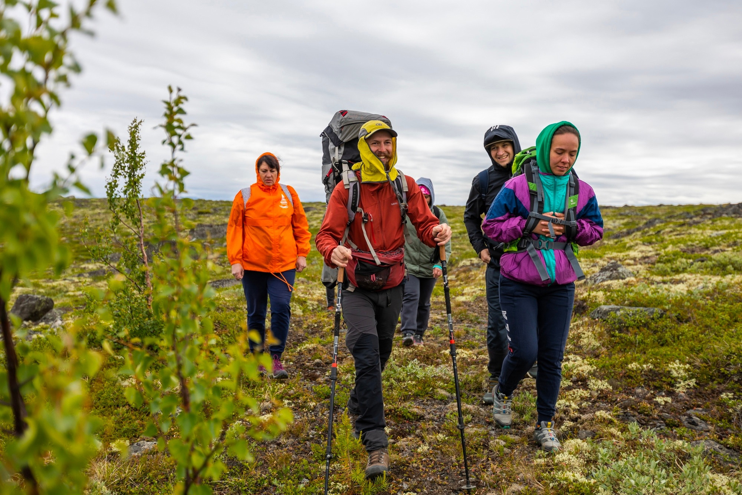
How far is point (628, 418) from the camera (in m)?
6.332
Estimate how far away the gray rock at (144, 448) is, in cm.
573.8
